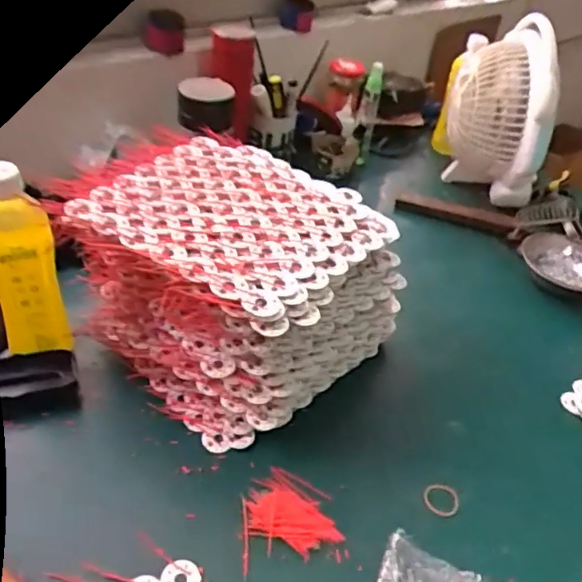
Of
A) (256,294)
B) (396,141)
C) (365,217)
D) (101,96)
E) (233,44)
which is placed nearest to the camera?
(256,294)

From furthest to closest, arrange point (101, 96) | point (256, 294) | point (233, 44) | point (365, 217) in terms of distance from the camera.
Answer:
point (101, 96), point (233, 44), point (365, 217), point (256, 294)

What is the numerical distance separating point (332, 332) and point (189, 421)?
17.1cm

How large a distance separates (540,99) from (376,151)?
323 mm

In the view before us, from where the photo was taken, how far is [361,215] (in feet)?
2.004

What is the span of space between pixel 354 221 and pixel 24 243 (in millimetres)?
312

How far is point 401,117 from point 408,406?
699mm

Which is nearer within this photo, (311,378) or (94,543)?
(94,543)

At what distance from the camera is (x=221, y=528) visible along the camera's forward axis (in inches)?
20.07

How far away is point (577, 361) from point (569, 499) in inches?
7.94

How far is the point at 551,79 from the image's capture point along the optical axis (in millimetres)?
827

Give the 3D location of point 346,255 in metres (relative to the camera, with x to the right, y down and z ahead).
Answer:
(0.053, -0.034, 0.552)

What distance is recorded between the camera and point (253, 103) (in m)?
0.951

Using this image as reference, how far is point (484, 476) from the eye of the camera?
0.586m

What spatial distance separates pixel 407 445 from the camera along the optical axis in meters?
0.606

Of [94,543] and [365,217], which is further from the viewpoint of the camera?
[365,217]

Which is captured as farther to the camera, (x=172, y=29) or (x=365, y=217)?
(x=172, y=29)

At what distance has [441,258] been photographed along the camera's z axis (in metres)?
0.880

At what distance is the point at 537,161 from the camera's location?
887 mm

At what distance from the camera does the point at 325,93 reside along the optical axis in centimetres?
104.0

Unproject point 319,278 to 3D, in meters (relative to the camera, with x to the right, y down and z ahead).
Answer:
(0.025, -0.011, 0.516)

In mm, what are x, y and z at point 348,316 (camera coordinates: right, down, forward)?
(59, 27, 594)

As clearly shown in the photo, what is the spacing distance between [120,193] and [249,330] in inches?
7.16
